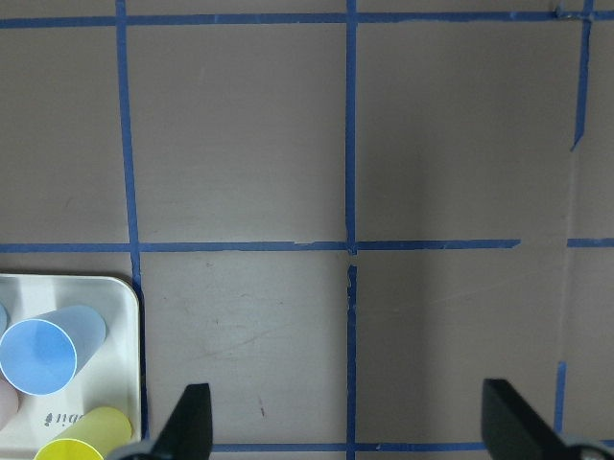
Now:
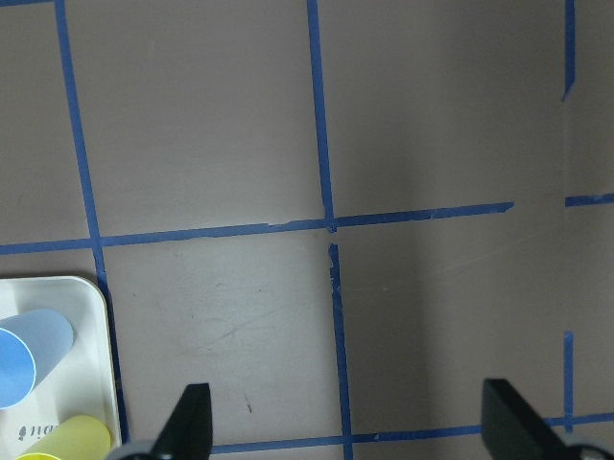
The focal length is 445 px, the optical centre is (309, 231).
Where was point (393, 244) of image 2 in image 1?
[408, 270]
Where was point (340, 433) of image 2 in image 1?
[344, 441]
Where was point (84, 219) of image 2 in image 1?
[126, 226]
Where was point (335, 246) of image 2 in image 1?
[354, 268]
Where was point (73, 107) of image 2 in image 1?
[125, 123]
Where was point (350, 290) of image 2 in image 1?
[365, 309]
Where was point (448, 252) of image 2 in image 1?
[457, 281]
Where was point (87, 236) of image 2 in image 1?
[127, 241]
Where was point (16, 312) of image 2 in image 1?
[55, 307]
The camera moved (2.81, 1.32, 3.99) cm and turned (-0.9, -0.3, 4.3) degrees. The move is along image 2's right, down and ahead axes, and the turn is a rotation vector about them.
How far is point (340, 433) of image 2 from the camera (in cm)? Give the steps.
Same point in image 1: (344, 441)
Lens distortion: small
With the camera's turn undone = (344, 441) rotated by (0.9, 0.3, -4.3) degrees = (361, 429)
Shift in x = 361 - 340 = 21 px
Pixels from centre = 361 - 309 = 52 px
Depth = (focal length × move right - pixels from centre × move ahead) / shift = (445 × 2.81 - 52 × 3.99) / 21 = (1250.45 - 207.48) / 21 = 1042.97 / 21 = 49.7 cm
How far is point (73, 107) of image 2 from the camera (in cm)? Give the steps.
Same point in image 1: (125, 123)
Lens distortion: small
With the camera's turn undone = (125, 123) rotated by (0.9, 0.3, -4.3) degrees = (119, 130)
Shift in x = 119 - 73 = 46 px
Pixels from centre = 119 - 309 = -190 px
Depth = (focal length × move right - pixels from centre × move ahead) / shift = (445 × 2.81 - (-190) × 3.99) / 46 = (1250.45 - (-758.1)) / 46 = 2008.55 / 46 = 43.7 cm
